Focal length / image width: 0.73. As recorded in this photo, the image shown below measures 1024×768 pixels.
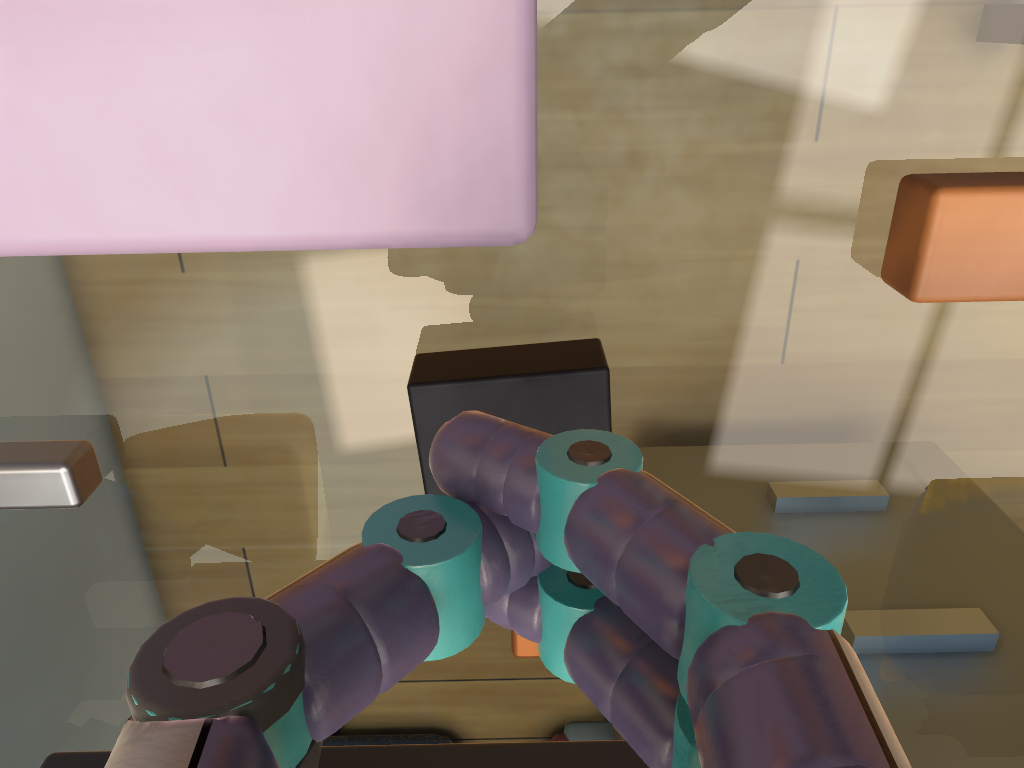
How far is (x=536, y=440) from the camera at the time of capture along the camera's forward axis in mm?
100

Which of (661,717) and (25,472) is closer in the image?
(661,717)

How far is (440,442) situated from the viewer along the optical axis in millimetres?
105

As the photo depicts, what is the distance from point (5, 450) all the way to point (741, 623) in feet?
0.539

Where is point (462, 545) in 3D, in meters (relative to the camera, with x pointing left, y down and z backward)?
(0.006, 0.020, -0.094)

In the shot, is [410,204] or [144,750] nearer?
[144,750]

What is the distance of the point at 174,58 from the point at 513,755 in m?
0.187

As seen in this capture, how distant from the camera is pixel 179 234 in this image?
0.455 feet

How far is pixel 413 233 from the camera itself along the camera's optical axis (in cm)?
13.9

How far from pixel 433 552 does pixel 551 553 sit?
0.050ft

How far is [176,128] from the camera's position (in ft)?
0.428

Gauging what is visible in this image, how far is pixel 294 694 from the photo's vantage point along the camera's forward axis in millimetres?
77

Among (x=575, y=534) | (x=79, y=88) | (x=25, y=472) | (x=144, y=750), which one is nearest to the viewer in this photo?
(x=144, y=750)

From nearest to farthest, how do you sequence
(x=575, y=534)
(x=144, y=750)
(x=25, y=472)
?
(x=144, y=750), (x=575, y=534), (x=25, y=472)

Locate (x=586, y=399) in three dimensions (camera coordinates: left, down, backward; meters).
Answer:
(-0.015, 0.003, -0.150)

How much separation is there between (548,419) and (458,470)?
0.171 feet

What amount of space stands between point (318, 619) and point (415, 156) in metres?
0.083

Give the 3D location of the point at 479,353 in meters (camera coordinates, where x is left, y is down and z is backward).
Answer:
(0.007, -0.006, -0.159)

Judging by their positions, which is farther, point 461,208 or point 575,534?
point 461,208

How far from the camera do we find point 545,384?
14.8cm

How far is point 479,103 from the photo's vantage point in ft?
0.424

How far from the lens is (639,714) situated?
0.088 m

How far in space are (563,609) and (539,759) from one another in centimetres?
13.2
